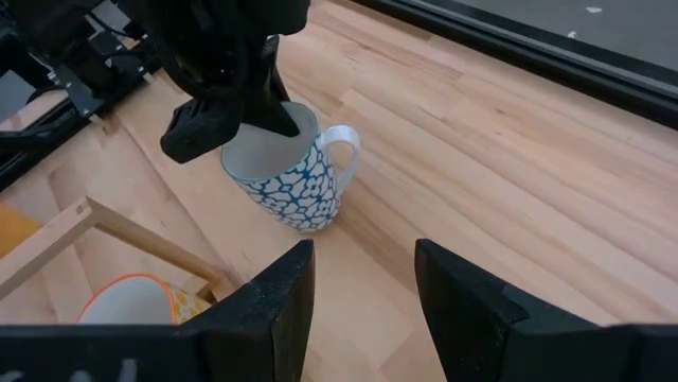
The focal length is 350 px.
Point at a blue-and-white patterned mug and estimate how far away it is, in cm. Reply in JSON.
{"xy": [288, 180], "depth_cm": 26.6}
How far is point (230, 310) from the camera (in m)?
0.06
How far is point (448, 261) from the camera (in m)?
0.09
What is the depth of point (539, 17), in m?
1.57
